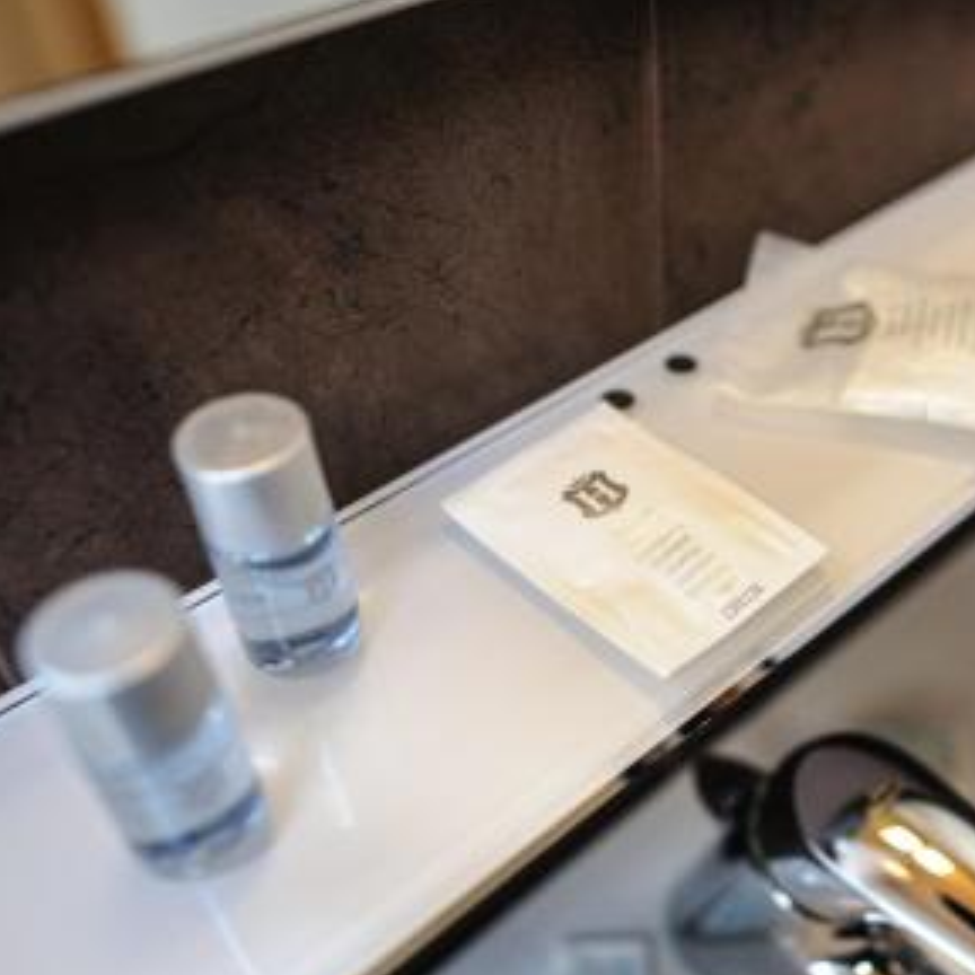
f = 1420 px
### What would you say the width of the toiletry bottle at [147, 719] is? I need it in centimeters. Round it.
~3 centimeters.

### Next: overall length of the second toiletry bottle at [269, 529]. I need it in centimeters. Round it.
~5 centimeters.

### Determine whether the toiletry bottle at [147, 719] or the small amenity card at [634, 539] is closer to the camera.
The toiletry bottle.

